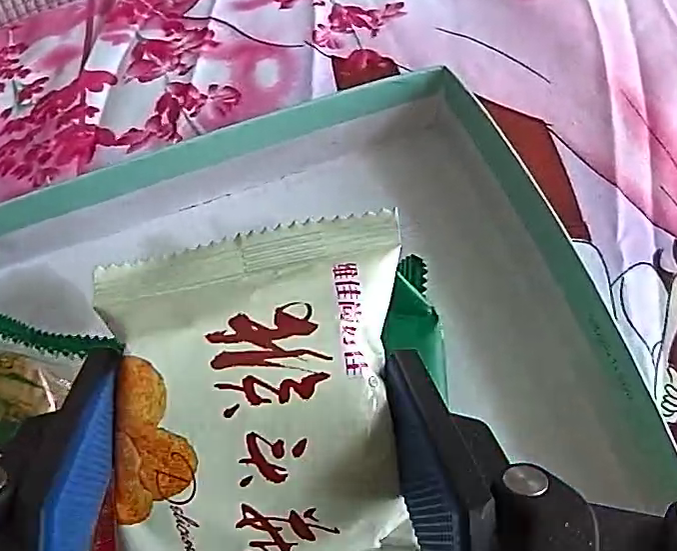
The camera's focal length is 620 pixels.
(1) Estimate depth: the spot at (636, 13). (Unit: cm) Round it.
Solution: 25 cm
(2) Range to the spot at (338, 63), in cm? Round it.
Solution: 25 cm
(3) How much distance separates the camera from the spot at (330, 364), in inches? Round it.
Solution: 4 in
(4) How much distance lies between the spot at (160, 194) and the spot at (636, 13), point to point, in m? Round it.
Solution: 0.23 m
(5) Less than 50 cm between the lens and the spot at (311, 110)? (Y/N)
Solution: Y
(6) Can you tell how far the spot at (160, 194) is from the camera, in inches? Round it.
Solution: 8 in
